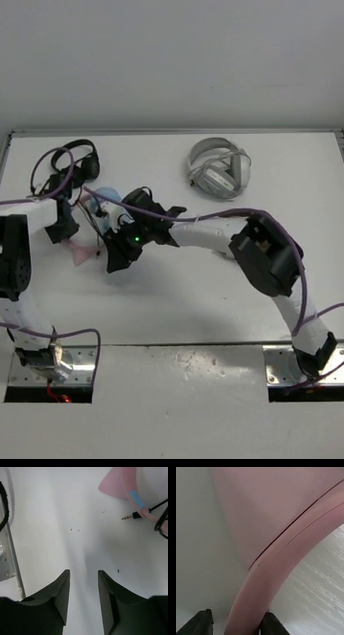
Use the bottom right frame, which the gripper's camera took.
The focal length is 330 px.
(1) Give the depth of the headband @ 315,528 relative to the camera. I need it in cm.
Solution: around 10.3 centimeters
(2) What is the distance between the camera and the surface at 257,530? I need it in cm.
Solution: around 11.2 centimeters
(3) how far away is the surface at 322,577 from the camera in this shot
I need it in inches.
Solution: around 5.7 inches
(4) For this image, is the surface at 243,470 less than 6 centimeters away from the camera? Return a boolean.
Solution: false
